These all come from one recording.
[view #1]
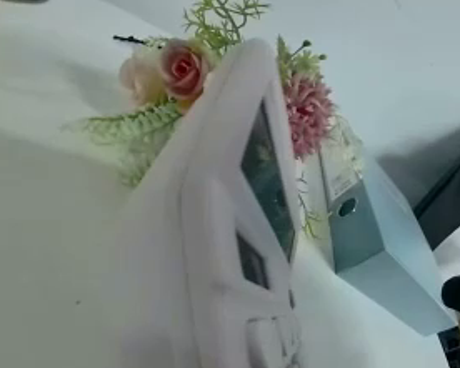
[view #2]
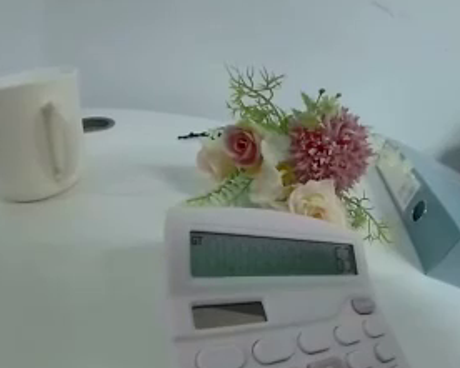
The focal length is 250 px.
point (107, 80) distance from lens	18.8 in.
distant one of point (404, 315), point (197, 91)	Point (197, 91).
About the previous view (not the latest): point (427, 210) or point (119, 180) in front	Point (119, 180).
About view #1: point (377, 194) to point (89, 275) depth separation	7.6 in.
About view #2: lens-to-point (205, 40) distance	17.9 in.
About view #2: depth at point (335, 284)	3.4 in.
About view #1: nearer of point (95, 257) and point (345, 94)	Point (95, 257).
